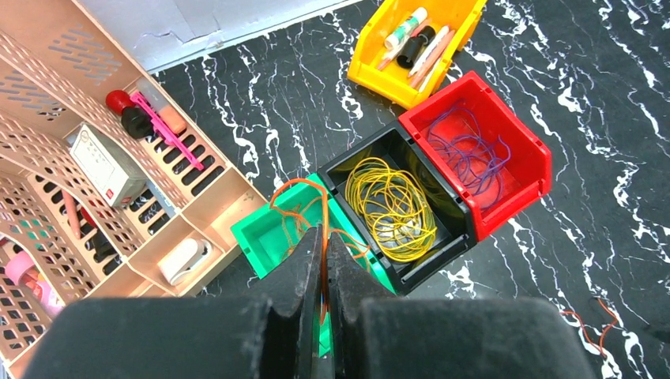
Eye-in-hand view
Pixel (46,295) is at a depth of 16.6 in.
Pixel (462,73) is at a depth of 20.5 in.
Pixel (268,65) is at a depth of 21.4 in.
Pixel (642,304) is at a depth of 16.6 in.
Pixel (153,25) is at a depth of 20.1 in.
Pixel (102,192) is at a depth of 18.3 in.
